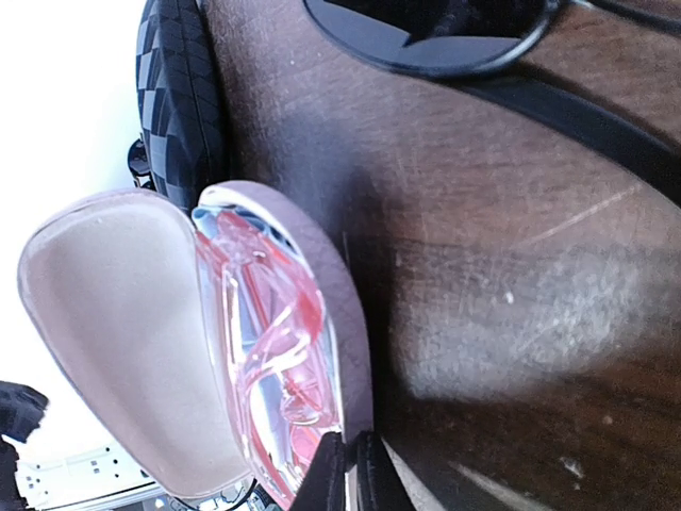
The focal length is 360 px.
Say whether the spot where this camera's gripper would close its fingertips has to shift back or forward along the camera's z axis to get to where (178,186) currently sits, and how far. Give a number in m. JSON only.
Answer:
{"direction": "forward", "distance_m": 0.046}

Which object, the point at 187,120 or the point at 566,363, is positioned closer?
the point at 566,363

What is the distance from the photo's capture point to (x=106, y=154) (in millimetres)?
475

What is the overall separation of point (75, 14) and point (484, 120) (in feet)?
2.315

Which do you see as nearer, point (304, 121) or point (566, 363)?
point (566, 363)

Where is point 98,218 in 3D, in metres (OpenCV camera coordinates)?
(-0.066, -0.009, 0.081)

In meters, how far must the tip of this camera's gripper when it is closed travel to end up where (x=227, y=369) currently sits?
0.049

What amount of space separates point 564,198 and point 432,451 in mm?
66

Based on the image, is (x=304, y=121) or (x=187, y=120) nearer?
(x=304, y=121)

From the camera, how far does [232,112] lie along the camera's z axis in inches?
5.67

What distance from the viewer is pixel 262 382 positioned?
10.1cm

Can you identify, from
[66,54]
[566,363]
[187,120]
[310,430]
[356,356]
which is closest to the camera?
[566,363]

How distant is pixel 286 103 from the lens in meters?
0.096

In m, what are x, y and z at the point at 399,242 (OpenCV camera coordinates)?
(0.010, -0.002, 0.068)

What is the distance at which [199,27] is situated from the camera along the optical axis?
0.147m

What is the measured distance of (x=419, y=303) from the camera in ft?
0.220

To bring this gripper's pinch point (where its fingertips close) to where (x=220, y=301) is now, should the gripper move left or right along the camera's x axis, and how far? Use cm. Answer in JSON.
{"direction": "left", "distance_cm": 3.9}

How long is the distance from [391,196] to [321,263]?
0.018 metres

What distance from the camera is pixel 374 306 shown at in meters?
0.083

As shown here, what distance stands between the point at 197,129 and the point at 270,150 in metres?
0.046

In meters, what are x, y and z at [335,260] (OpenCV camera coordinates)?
(-0.002, 0.001, 0.069)

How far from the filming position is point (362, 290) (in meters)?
0.086

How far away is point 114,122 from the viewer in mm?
472

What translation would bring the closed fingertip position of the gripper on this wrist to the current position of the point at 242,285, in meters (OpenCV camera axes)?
(-0.030, -0.045, 0.004)

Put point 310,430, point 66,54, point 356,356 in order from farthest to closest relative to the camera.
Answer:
1. point 66,54
2. point 310,430
3. point 356,356

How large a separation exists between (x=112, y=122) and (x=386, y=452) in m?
0.606

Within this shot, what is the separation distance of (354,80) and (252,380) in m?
0.088
